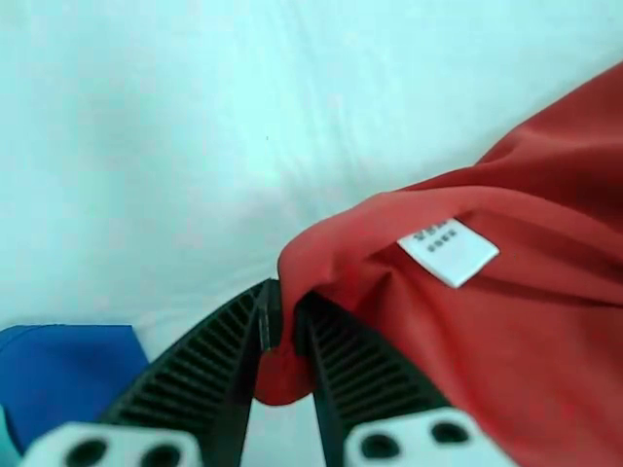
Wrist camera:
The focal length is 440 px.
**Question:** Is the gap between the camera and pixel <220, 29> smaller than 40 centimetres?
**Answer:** yes

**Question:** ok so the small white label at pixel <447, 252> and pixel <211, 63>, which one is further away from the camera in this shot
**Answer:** pixel <211, 63>

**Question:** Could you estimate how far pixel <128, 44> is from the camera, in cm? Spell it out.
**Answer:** eighteen centimetres

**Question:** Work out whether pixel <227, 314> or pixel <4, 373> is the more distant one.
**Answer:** pixel <4, 373>

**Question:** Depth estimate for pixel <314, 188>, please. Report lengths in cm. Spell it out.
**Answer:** sixteen centimetres

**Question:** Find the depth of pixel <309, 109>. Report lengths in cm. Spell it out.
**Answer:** sixteen centimetres

